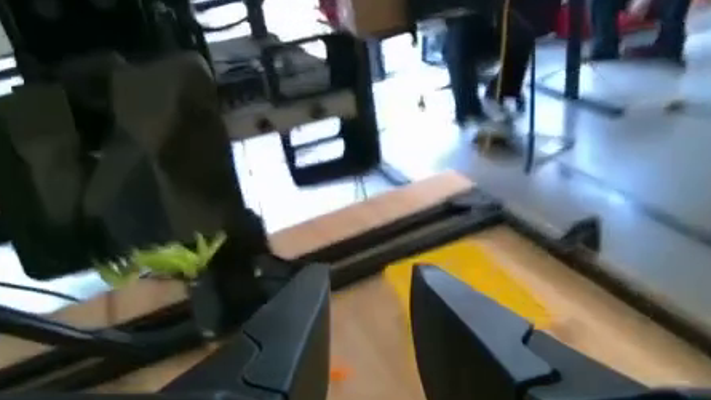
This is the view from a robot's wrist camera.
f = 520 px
Check which of the spot at [521, 184] and the spot at [291, 124] is farther from the camera. Answer in a sentence.
Answer: The spot at [521, 184], it's more distant.
Check which of the spot at [325, 165] and the spot at [350, 386] is farther from the camera. Answer in a sentence.
Answer: The spot at [350, 386], it's more distant.
Check which of the spot at [691, 92] and the spot at [376, 200] is farther from the camera. Answer in a sentence.
Answer: The spot at [691, 92], it's more distant.
What's the distance to the spot at [67, 356] from the camera position? Answer in a sentence.
Answer: The spot at [67, 356] sits about 59.7 centimetres away.
How far is it from the spot at [325, 165] over to the spot at [350, 386]? Tell me briefly.
Answer: approx 38.2 centimetres
